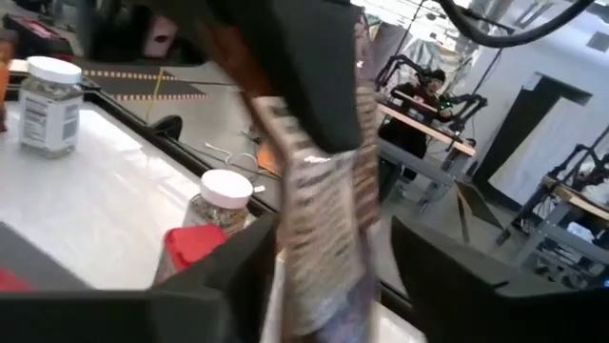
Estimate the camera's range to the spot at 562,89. 369 centimeters
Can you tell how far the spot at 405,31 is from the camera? 353 centimeters
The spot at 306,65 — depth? 8 centimeters
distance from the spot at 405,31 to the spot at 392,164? 176 centimeters
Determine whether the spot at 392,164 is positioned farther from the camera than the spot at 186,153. yes
